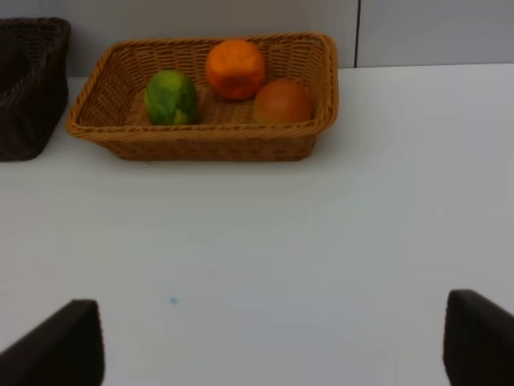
Question: Along the gripper's axis, how far is the red-orange round fruit seen at [283, 102] ahead of the jaws (centimeters)? Leave out the unit.
Answer: 42.9

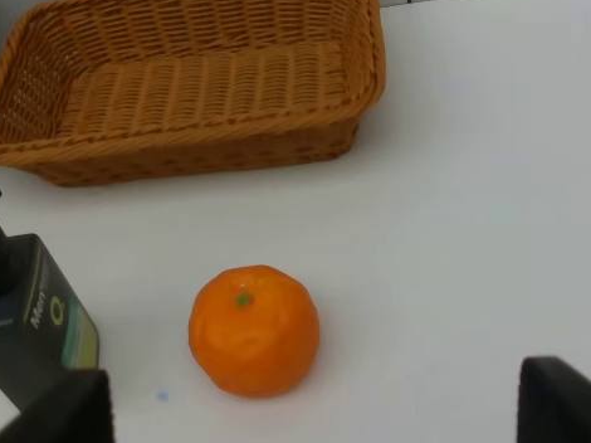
Question: Along the gripper's axis, how far is the fruit ahead of the jaws (centimeters)? Leave out the unit.
Answer: 24.0

